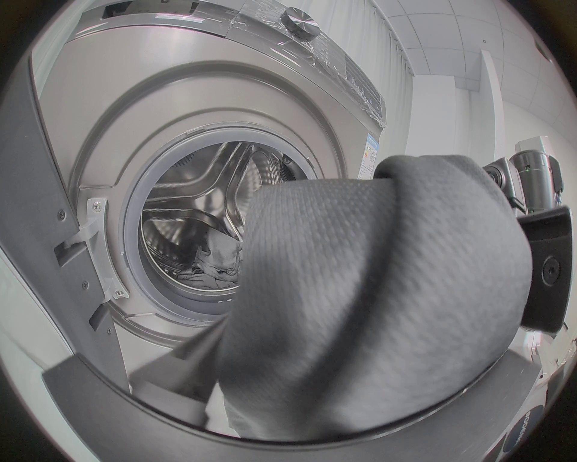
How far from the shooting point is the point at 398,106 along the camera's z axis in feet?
4.367

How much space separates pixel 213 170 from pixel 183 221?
0.173 m

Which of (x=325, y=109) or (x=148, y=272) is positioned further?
(x=325, y=109)

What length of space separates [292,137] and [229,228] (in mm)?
377

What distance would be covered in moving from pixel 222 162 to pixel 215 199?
0.109m

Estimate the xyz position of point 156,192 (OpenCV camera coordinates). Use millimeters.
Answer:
(-353, -100, 336)

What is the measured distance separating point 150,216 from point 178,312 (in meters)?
0.317

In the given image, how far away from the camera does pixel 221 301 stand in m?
0.296

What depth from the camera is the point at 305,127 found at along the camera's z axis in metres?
0.205

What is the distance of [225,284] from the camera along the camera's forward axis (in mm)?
355

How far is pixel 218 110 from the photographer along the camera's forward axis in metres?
0.138

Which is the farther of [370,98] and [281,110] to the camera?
[370,98]

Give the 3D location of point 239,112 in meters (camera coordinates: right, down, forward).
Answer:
(-0.057, -0.137, 0.151)

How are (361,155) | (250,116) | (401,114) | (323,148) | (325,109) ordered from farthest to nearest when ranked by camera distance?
(401,114), (361,155), (323,148), (325,109), (250,116)

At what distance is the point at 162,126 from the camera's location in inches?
4.40

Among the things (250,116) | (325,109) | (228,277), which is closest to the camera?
(250,116)

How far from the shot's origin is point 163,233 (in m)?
0.382

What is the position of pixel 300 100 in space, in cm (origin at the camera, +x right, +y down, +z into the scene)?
(1.8, -18.2, 17.9)

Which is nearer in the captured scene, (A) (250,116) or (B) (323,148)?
(A) (250,116)

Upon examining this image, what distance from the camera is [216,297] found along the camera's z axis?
295 mm

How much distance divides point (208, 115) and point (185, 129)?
0.097 ft

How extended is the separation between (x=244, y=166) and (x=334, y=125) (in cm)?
31.7

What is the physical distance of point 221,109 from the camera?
0.139 meters
